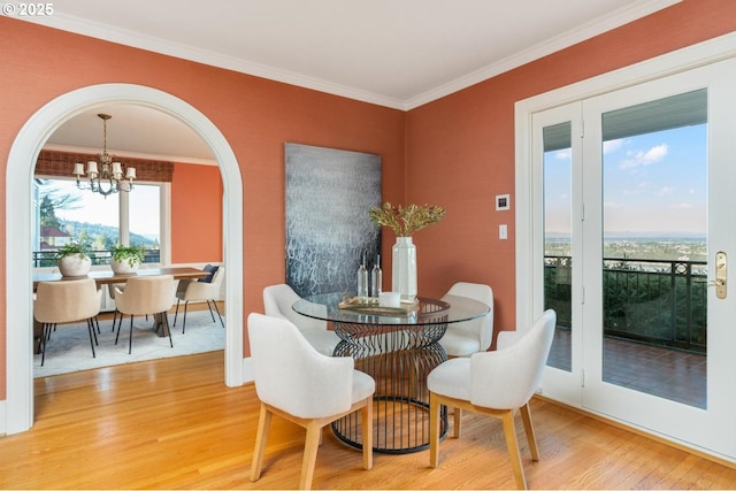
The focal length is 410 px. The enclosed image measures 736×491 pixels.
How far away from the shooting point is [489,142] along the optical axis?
3514mm

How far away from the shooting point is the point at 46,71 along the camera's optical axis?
267 centimetres

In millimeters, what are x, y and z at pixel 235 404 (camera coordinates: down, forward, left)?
(1164, 3012, 974)

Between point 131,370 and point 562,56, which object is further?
point 131,370

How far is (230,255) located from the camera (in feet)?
11.0

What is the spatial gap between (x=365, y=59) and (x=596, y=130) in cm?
182

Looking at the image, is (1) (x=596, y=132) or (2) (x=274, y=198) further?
(2) (x=274, y=198)

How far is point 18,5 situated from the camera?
2.51 metres

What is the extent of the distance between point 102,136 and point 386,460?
19.1 ft

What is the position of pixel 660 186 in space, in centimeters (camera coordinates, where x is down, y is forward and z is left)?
(-36, 252, -180)

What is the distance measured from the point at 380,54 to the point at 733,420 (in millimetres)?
3246

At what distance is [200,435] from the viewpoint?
2525mm

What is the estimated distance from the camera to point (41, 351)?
4.34 meters

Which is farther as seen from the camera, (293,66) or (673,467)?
(293,66)

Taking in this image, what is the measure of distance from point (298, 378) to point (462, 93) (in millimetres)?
3017

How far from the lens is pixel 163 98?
121 inches

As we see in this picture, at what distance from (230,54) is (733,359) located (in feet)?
12.7

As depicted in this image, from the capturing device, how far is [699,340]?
2352mm

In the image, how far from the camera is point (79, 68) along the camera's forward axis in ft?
9.11

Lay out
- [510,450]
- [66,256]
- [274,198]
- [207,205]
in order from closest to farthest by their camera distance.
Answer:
1. [510,450]
2. [274,198]
3. [66,256]
4. [207,205]

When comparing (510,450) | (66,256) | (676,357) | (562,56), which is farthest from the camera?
(66,256)

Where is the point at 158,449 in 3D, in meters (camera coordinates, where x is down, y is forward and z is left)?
(1.17, 2.36, 1.20)

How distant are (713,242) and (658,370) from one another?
2.75 ft
